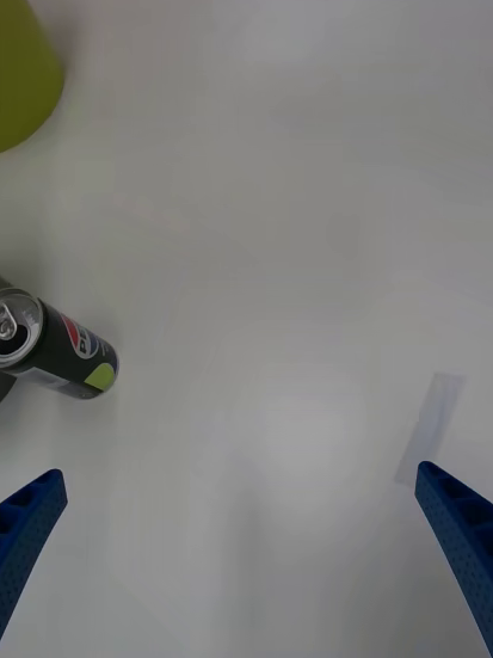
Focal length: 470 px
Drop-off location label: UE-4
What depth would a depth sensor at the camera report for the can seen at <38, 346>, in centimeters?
28.6 centimeters.
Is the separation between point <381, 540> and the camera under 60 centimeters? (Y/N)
Y.
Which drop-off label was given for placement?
The drop-off label is UE-4.
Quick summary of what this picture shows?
A wrist-camera view of a pale, mostly empty surface with a dark Pepsi can on the left, part of a yellow-green object in the top left corner, a clear strip on the right, and two blue gripper fingers at the lower edges.
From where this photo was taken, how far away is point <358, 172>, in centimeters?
39.5 centimeters.
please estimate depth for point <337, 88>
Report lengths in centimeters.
42.7 centimeters.
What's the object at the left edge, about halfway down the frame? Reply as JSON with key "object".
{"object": "soda can"}
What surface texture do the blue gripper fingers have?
small dotted pattern
